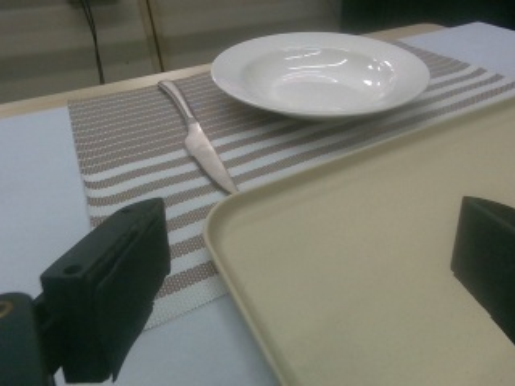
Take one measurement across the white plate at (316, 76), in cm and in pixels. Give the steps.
True span ≈ 20.4 cm
Edges: (213, 75), (428, 75)
Span in the image = 428 − 213 = 215 px
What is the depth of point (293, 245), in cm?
21.1
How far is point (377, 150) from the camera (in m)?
0.272
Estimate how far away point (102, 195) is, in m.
0.249
